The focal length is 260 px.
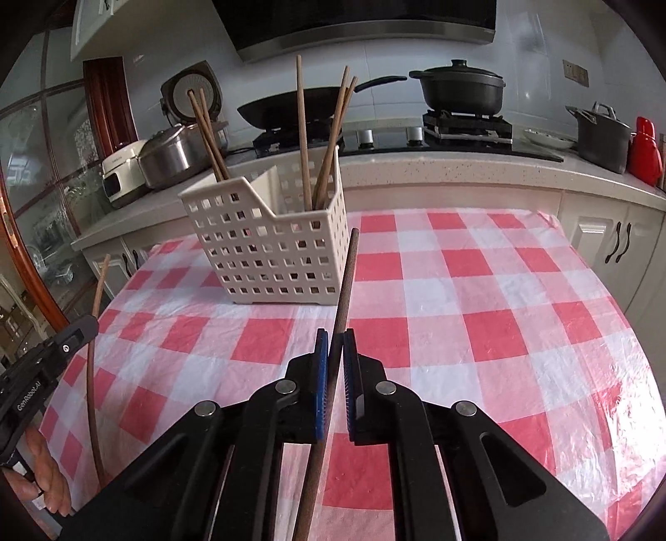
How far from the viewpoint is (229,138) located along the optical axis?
0.918 metres

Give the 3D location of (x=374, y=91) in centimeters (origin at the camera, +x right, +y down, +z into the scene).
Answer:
(14.5, -67.6, 76.2)

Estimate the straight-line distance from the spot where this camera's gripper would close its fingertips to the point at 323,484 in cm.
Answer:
10.4

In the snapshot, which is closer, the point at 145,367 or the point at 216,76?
the point at 145,367

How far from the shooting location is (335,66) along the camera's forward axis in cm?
71.0

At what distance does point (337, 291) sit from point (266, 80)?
956 millimetres

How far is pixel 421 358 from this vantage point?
20.1 cm

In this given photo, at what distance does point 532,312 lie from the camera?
0.679 ft

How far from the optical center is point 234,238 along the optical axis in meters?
0.234

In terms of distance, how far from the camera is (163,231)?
0.530 metres

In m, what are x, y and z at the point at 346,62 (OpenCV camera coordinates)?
(0.043, -0.772, 0.694)

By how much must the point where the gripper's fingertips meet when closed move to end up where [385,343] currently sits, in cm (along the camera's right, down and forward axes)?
(4.4, 2.5, 9.1)

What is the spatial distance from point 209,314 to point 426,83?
0.689 m

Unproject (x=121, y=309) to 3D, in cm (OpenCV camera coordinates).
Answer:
(-37.3, 6.1, 33.3)

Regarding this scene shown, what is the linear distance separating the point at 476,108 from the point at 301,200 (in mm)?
522

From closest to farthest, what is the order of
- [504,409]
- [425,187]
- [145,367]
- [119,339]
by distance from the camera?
[504,409] < [145,367] < [119,339] < [425,187]

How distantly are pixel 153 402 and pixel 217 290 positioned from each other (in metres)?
0.179

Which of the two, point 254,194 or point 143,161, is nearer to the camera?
point 254,194

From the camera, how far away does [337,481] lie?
131 millimetres

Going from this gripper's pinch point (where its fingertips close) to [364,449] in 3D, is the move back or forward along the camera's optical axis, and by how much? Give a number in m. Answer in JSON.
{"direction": "forward", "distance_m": 0.019}

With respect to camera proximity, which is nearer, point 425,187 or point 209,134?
point 209,134

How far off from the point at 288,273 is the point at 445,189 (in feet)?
1.018

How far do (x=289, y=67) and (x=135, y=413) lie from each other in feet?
3.519

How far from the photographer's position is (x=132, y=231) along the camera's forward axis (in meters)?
0.543

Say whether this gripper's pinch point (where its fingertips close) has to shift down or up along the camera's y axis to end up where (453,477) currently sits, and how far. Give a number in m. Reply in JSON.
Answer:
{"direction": "down", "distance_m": 0.022}

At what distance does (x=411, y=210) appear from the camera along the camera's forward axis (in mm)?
426

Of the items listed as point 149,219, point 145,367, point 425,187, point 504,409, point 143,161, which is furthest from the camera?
point 143,161
